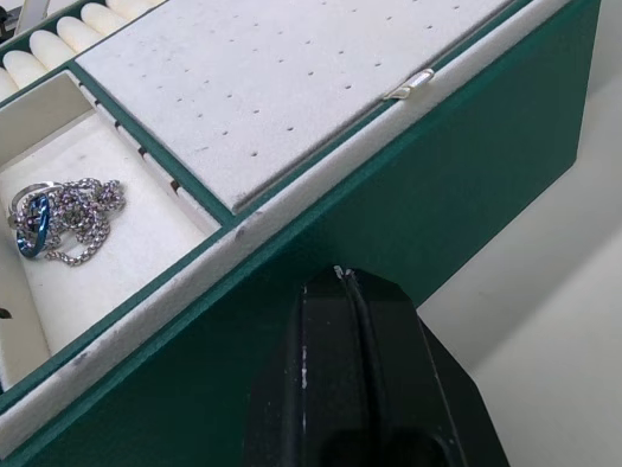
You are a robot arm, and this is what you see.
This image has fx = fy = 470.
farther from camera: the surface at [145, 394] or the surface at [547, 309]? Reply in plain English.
The surface at [547, 309].
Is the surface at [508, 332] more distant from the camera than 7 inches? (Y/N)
N
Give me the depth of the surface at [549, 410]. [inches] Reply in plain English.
4.2 inches, roughly.
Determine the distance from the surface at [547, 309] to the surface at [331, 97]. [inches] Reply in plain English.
I'd say 3.1 inches.
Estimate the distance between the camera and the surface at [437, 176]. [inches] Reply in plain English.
Roughly 4.2 inches.
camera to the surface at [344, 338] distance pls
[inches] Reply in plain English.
The depth is 2.7 inches.
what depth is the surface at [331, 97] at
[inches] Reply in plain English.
It's 4.4 inches away.
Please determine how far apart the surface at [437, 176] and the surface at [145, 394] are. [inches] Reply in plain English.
The distance is about 3.0 inches.
